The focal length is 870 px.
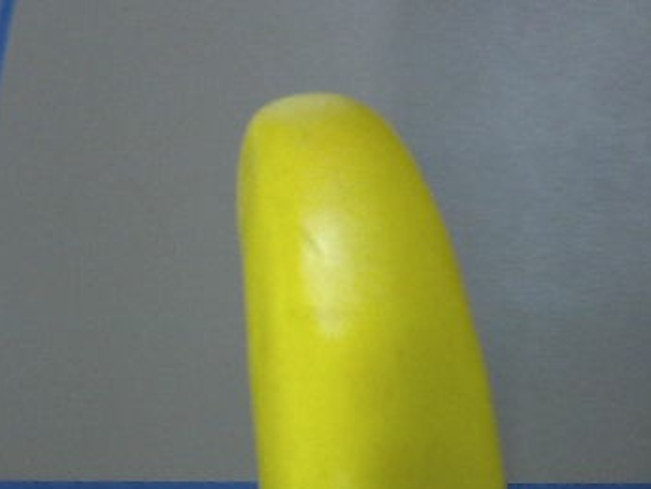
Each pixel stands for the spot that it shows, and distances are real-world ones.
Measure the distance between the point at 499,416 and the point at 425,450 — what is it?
0.231 metres

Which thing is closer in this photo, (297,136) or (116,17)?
(297,136)

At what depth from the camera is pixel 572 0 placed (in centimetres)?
40.9

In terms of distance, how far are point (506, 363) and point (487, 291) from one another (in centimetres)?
3.2

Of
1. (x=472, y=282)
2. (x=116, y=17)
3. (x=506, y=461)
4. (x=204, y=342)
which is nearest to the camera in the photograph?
(x=506, y=461)

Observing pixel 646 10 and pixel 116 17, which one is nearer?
pixel 646 10

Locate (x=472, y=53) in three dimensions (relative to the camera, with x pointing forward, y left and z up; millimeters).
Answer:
(415, -69, 89)

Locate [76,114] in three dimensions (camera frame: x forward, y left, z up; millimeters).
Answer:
(478, 135, 70)

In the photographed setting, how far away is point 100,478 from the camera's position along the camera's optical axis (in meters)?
0.392

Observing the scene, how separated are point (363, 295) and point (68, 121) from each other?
14.93 inches

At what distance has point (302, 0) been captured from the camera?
45.8cm

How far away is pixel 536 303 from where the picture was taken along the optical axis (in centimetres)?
36.1

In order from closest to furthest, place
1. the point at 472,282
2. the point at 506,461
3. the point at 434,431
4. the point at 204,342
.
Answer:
the point at 434,431, the point at 506,461, the point at 472,282, the point at 204,342

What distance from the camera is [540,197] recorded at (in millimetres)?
378

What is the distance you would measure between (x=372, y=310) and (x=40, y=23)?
0.437m

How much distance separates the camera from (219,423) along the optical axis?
0.384 metres

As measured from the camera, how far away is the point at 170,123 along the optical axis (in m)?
0.456

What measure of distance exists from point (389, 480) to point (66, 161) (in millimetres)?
381

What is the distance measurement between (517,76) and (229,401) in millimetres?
197

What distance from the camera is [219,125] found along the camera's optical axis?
44.5 centimetres

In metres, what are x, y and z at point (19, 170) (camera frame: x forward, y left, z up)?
(0.476, 0.166, 0.040)

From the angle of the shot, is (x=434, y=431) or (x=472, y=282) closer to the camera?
(x=434, y=431)

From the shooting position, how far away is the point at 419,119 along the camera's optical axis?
16.16 inches
